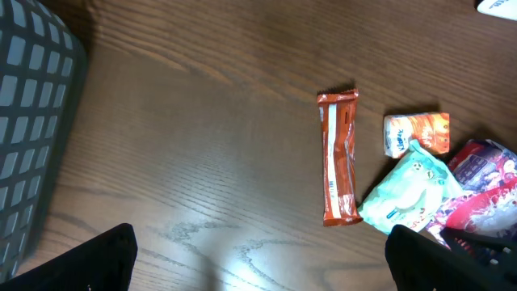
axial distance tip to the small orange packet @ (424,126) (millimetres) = 233
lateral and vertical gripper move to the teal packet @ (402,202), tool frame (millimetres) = 180 right, 135 down
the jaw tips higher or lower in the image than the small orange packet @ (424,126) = lower
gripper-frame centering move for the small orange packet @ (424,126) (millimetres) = 206 right, 49 down
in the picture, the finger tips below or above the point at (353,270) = above
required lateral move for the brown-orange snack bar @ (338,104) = right
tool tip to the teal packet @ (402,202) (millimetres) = 296
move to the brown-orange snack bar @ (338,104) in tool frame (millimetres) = 100 right, 28 down, 255 forward
